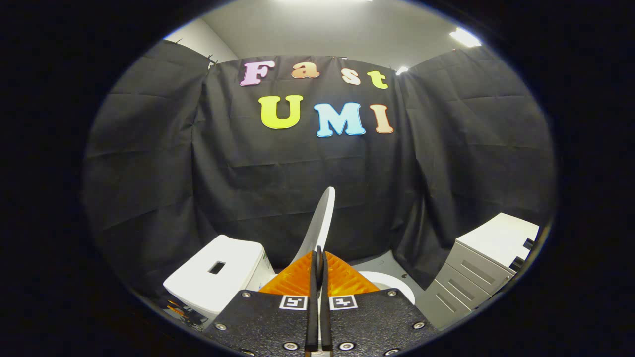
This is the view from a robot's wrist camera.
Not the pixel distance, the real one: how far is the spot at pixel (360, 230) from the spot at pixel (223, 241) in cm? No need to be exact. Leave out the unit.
101
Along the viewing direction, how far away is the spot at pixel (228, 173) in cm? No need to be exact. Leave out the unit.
97
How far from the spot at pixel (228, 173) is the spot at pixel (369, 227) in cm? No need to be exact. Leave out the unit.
114
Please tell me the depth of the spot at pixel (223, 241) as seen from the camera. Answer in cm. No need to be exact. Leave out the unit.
44
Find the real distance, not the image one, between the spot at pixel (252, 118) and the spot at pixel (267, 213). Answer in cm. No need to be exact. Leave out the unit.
78
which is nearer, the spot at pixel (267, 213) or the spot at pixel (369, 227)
spot at pixel (267, 213)
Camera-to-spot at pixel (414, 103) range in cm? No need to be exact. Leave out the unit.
114
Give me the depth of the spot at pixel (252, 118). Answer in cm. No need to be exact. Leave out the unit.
101
